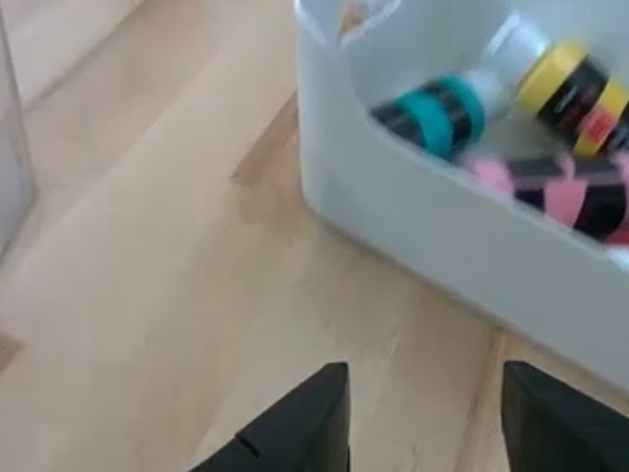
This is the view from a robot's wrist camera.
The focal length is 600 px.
| the spot at 189,213 depth (from camera) | 238 mm |
| the spot at 156,160 depth (from camera) | 256 mm |
| the spot at 222,459 depth (from camera) | 69 mm |
| the spot at 563,341 depth (from camera) | 197 mm |
| the spot at 487,102 depth (from camera) | 256 mm |
| the spot at 56,186 depth (from camera) | 241 mm |
| the spot at 337,34 distance from lens | 227 mm |
| Distance (the spot at 563,341, the spot at 189,213) | 146 mm |
